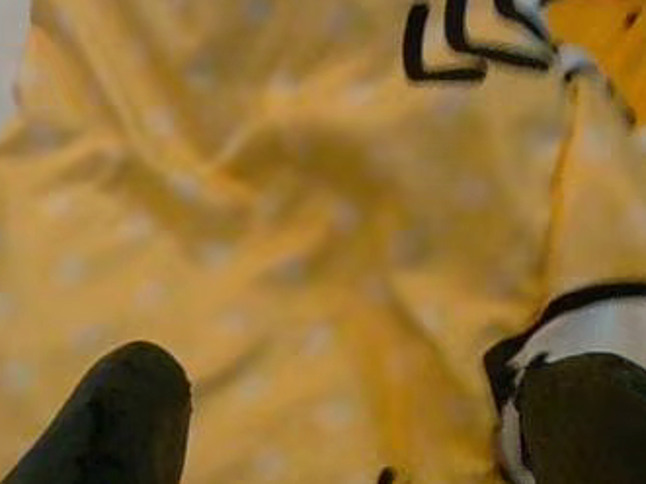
- Find the depth of the point at (350, 254). (Unit: mm)
- Roughly 265 mm
- Find the depth of the point at (6, 112). (Unit: mm)
- Roughly 359 mm
- Find the depth of the point at (301, 305). (Unit: mm)
- Roughly 269 mm
- Find the depth of the point at (469, 428). (Unit: mm)
- Roughly 240 mm
- Find the depth of the point at (145, 307). (Unit: mm)
- Roughly 272 mm
- Find the depth of the point at (459, 118). (Unit: mm)
- Roughly 237 mm
